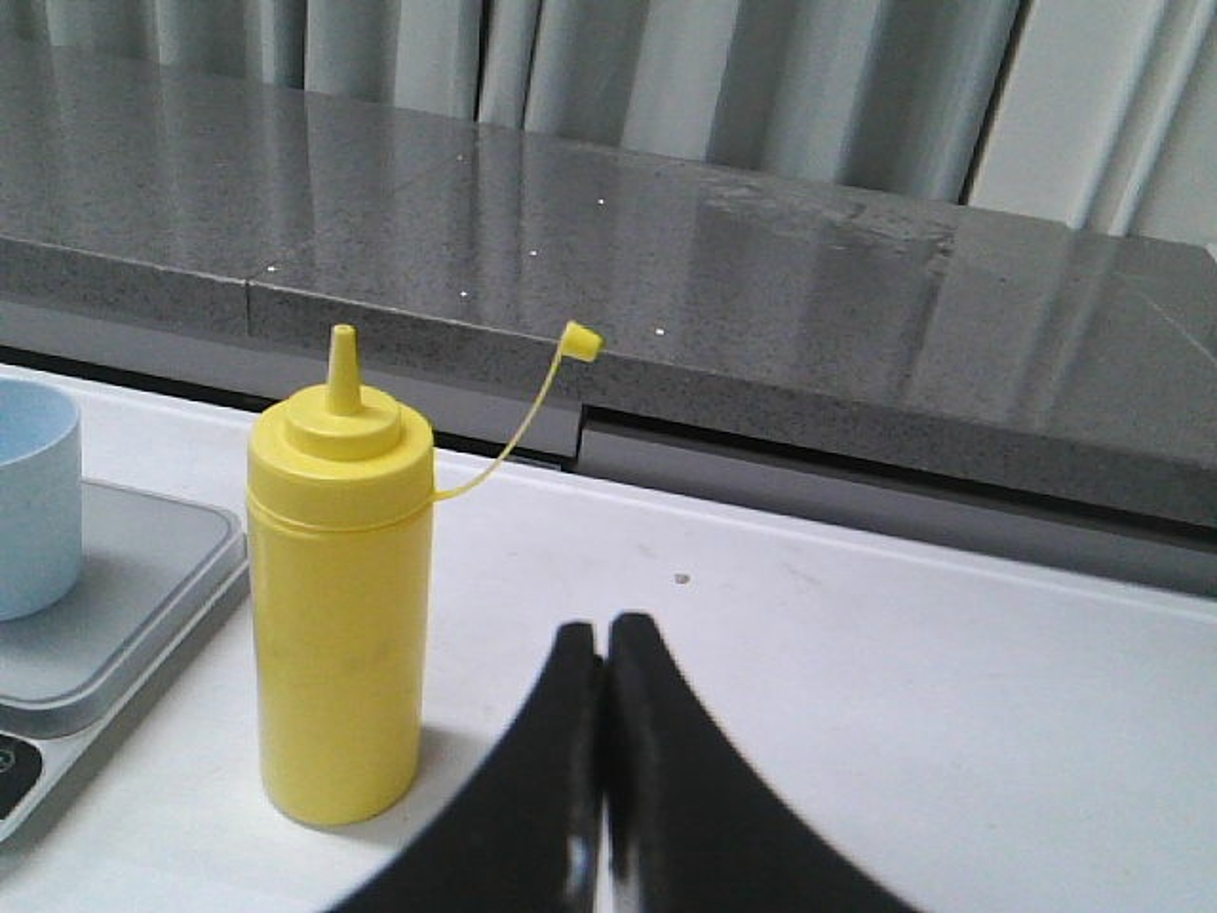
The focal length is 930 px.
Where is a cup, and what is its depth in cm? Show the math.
Location: (40, 417)
Edge pixels: (40, 385), (40, 607)
Apparent size = 607 - 385 = 222 px
Physical size: about 9.3 cm
Depth = focal length * physical size / apparent size = 930 * 9.3 / 222 = 39.0 cm
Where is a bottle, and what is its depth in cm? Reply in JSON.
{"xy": [339, 493], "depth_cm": 29.9}
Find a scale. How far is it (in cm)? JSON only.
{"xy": [162, 571], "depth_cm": 43.4}
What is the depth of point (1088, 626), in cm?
55.3
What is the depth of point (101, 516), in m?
0.465
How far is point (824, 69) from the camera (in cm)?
108.0
